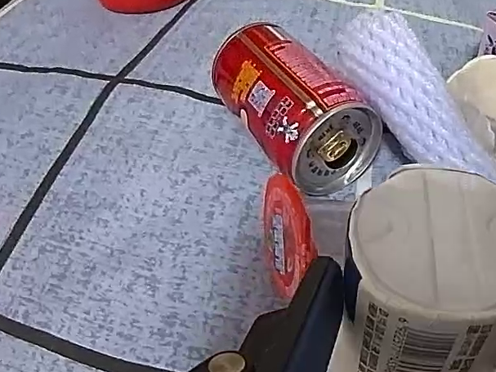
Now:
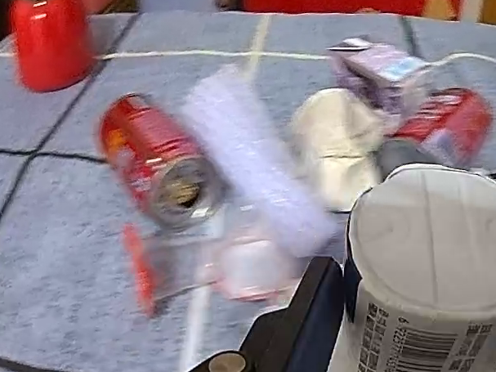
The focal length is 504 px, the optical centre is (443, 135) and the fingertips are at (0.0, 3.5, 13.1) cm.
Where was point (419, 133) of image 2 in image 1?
out of view
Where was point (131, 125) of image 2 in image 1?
[272, 59]
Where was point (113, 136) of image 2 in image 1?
[242, 69]
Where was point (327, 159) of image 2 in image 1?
out of view
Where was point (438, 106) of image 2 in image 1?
out of view
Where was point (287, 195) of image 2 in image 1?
[479, 168]
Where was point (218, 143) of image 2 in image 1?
[394, 95]
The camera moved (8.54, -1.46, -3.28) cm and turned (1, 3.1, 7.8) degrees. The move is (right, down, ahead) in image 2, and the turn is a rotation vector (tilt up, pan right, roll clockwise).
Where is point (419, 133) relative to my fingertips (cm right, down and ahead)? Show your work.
In image 1: out of view, so can't triangulate
Estimated depth ≈ 29.1 cm
Right of the camera = (x − centre x) × depth / focal length = (419 − 443) × 29.1 / 504 = -1.4 cm
Down from the camera = (y − centre y) × depth / focal length = (133 − 135) × 29.1 / 504 = -0.1 cm
Offset = (right, down, depth) − fingertips = (-1.4, -0.1, 29.1) − (0.0, 3.5, 13.1) = (-1.4, -3.6, 16.0) cm
Between the fingers? no
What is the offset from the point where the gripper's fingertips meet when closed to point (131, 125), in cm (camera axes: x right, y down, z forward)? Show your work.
In image 1: (272, 59)
Lens distortion: too large to triangulate
Estimated depth ≈ 25.3 cm
Right of the camera ≈ -18.1 cm
Down from the camera ≈ -0.6 cm
Offset = (right, down, depth) − fingertips = (-18.1, -0.6, 25.3) − (0.0, 3.5, 13.1) = (-18.1, -4.1, 12.2) cm
Between the fingers? no
